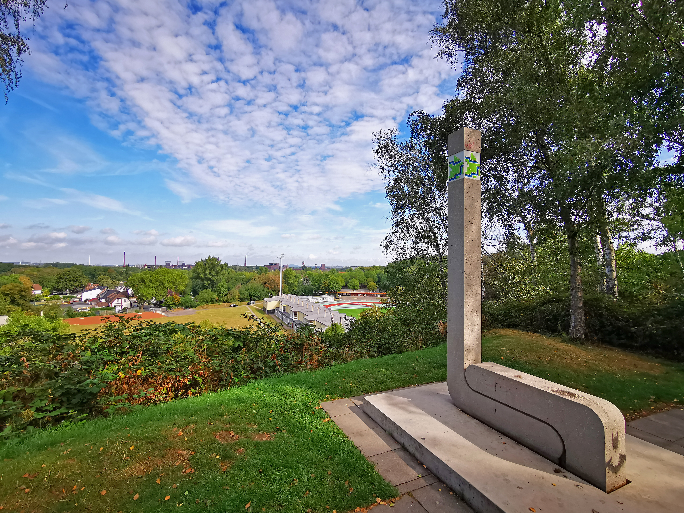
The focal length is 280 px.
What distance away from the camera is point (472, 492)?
6.90 ft

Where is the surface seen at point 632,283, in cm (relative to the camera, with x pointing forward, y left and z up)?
(814, -838, -78)

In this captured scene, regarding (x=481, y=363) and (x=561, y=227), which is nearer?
(x=481, y=363)

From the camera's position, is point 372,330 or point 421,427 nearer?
point 421,427

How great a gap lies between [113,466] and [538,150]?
32.4 feet

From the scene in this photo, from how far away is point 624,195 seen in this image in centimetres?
635

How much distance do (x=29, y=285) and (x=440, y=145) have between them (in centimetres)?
3379

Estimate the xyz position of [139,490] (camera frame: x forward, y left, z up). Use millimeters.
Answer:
(2053, 1471, -1702)

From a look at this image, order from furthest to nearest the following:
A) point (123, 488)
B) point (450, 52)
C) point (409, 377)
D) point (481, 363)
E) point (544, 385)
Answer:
point (450, 52) → point (409, 377) → point (481, 363) → point (544, 385) → point (123, 488)

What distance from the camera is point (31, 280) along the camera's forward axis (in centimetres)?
3156

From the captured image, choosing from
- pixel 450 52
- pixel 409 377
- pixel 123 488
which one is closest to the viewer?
pixel 123 488

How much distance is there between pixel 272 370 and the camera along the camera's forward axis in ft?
17.0

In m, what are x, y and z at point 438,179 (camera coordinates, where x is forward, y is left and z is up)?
(9.98, -3.41, 2.71)

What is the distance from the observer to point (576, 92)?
250 inches

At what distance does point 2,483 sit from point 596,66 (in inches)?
392

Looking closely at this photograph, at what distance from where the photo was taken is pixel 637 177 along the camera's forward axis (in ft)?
16.7

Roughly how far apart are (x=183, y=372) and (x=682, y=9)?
8523mm

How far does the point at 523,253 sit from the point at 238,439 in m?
9.87

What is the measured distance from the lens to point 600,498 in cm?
202

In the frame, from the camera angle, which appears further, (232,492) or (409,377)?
(409,377)

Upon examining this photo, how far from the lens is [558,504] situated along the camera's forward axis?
1959mm

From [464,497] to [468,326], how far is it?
180 cm

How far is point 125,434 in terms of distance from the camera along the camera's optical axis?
2.70 meters
